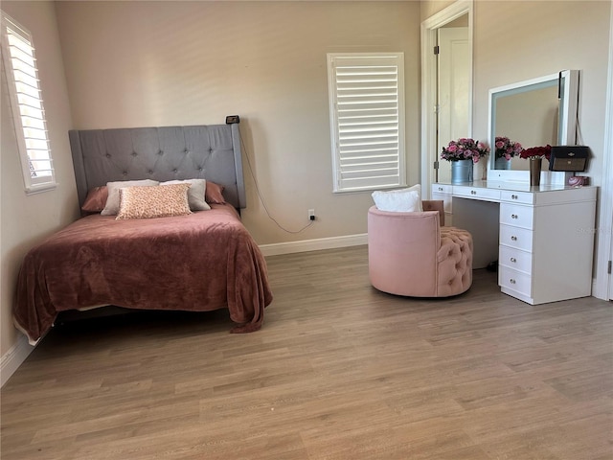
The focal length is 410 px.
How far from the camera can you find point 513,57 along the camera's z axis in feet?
11.5

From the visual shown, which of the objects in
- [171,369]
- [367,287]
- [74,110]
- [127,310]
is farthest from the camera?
[74,110]

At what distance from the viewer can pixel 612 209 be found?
2779mm

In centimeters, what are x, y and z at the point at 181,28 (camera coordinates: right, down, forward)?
(-128, -206, 418)

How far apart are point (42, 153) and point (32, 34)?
0.97 m

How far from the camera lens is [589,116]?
289 cm

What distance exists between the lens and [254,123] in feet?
14.6

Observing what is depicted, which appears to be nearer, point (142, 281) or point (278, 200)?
point (142, 281)

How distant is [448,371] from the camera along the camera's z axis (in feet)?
6.83

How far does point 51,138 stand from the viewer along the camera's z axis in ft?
11.4

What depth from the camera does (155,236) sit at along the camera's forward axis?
2.61 meters

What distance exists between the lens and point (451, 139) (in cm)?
477

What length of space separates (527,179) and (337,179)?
2.02 meters

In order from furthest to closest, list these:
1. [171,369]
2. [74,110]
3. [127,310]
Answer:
1. [74,110]
2. [127,310]
3. [171,369]

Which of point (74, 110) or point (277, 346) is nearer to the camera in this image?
point (277, 346)

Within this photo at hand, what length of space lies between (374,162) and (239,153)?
1.59 metres

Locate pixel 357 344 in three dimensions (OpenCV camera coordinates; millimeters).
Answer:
(305, 681, 2439)

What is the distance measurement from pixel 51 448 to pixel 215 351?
0.95 metres

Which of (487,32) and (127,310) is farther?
(487,32)

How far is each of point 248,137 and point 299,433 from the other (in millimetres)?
3403

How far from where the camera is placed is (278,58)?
14.5 feet

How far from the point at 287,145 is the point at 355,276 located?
5.75 feet

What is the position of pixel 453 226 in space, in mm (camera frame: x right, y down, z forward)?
(1327, -30, 3699)
